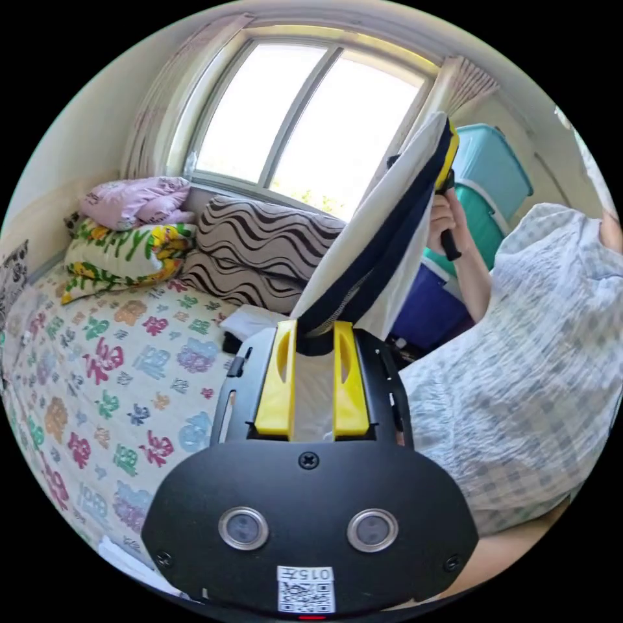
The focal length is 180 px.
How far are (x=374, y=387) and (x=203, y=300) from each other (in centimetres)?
102.9

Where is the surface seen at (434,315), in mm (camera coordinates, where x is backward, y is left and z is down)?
(-631, -475, -9)

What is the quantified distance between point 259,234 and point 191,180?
0.880m

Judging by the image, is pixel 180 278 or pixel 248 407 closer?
pixel 248 407

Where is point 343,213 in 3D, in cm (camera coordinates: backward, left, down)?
(-112.9, -20.0, -71.6)

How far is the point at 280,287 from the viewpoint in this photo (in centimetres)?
92.5

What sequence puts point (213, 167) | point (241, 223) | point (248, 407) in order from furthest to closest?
point (213, 167), point (241, 223), point (248, 407)

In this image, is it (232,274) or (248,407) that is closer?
(248,407)

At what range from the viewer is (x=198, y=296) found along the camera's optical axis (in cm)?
88.5

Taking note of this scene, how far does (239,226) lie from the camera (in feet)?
2.609

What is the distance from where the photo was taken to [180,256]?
893 mm

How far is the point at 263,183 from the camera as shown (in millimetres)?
993

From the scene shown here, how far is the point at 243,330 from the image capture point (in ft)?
2.414

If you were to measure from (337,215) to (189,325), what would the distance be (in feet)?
3.681

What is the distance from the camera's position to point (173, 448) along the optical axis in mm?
359

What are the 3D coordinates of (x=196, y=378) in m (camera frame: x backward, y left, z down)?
(-0.569, 0.434, 0.224)

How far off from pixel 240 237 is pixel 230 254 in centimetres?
10.4

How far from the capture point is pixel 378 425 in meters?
0.061

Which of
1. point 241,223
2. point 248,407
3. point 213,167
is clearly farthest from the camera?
point 213,167

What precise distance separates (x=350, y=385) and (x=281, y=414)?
0.106 feet

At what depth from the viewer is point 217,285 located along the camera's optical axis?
0.901 meters

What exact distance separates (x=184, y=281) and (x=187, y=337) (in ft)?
1.387

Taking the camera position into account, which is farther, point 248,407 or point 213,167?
point 213,167
